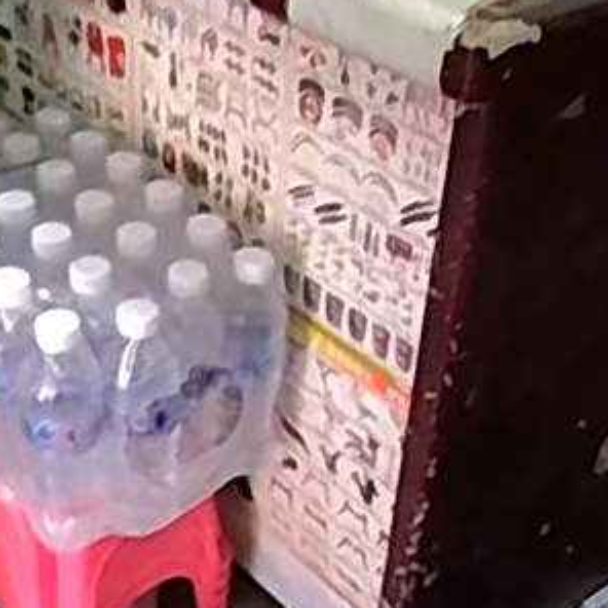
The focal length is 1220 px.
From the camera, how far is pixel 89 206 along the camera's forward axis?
1.027 metres

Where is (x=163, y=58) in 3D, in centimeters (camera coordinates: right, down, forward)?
(-12.3, -21.5, 107.9)

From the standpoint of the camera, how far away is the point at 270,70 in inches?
38.07

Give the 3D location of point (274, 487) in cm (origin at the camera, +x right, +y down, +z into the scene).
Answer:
(-2.9, 18.0, 118.8)

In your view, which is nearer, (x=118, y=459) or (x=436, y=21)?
(x=436, y=21)

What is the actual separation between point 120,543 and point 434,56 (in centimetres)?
58.0

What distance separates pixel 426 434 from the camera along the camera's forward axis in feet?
2.906

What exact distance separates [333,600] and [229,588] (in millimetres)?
134

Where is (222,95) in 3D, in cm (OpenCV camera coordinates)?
(-6.8, -17.4, 102.9)

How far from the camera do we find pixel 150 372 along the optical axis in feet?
3.072

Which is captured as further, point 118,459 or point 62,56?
point 62,56

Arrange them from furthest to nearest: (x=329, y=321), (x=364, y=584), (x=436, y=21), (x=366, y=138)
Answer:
(x=364, y=584) > (x=329, y=321) > (x=366, y=138) > (x=436, y=21)

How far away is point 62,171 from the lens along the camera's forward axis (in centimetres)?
106.1

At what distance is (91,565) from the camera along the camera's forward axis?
1.051 metres

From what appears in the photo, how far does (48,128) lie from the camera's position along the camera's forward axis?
1.173 meters

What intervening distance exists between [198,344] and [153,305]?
63 mm

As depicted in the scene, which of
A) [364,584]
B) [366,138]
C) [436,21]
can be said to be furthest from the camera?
[364,584]

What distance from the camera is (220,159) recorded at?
1060 mm

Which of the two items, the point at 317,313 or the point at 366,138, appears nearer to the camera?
the point at 366,138

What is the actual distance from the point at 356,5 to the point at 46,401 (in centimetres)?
39.8

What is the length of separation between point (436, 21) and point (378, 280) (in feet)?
1.116

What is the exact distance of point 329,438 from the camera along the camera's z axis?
42.71 inches

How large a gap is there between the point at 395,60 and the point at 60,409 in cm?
39.5
